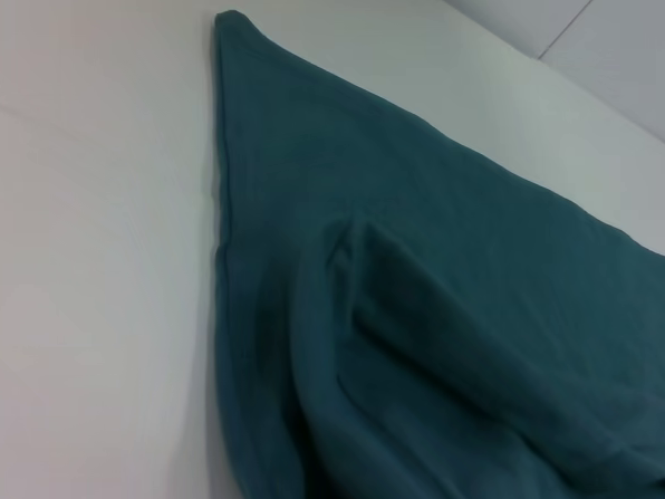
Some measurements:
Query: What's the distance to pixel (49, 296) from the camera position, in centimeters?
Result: 24.3 centimeters
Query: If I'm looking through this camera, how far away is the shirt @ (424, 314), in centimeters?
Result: 34.4 centimeters
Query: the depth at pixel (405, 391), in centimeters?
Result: 31.8 centimeters
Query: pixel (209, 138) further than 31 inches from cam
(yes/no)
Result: no
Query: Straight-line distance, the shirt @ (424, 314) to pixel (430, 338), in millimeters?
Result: 13 millimeters
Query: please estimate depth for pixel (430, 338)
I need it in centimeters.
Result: 34.1 centimeters
